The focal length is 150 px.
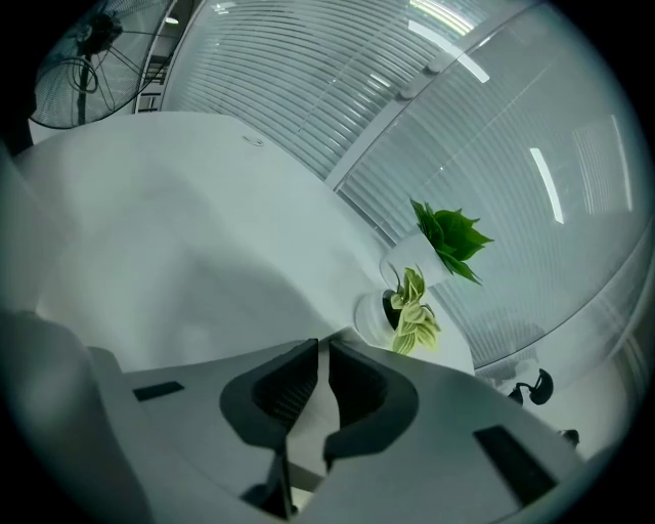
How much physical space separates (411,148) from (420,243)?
0.240 meters

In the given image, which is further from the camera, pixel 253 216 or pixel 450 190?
pixel 450 190

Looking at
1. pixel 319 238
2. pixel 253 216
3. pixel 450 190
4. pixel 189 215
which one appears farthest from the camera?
pixel 450 190

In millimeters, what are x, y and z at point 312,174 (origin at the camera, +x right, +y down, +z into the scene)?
(-37, -235, 382)

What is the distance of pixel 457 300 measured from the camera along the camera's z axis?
1.352 feet

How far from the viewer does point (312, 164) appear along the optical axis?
0.380 m

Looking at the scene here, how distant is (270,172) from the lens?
260mm

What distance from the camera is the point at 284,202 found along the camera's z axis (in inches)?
9.06

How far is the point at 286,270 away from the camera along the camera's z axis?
16.3cm

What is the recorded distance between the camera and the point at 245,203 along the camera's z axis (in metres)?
0.180

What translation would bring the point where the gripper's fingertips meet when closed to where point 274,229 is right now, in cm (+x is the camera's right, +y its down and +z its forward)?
(-5.8, -9.3, 7.9)

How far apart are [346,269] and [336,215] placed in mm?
138

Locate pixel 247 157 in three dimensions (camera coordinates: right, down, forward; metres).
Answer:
(-0.152, -0.201, 0.244)

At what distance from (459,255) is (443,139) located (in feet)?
0.895

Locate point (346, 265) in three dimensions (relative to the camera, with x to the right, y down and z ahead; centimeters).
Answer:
(3.0, 0.5, 22.9)

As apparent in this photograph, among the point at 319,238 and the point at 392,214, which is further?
the point at 392,214

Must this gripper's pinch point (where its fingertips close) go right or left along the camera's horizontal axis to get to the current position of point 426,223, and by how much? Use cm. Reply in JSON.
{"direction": "right", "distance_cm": 16.6}

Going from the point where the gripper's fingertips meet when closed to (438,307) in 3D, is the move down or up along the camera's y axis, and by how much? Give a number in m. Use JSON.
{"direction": "down", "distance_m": 0.084}

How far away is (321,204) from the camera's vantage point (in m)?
0.302

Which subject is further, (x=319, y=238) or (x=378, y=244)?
(x=378, y=244)

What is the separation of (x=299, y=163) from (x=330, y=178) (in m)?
0.101

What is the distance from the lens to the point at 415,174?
1.000ft

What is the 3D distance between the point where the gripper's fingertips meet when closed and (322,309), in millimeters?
55

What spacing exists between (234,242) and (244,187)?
0.338 feet

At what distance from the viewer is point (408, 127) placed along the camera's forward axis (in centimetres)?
25.3

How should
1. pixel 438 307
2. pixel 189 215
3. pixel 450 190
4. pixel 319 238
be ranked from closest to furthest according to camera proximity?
pixel 189 215, pixel 319 238, pixel 450 190, pixel 438 307

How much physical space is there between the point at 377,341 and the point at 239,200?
0.763 ft
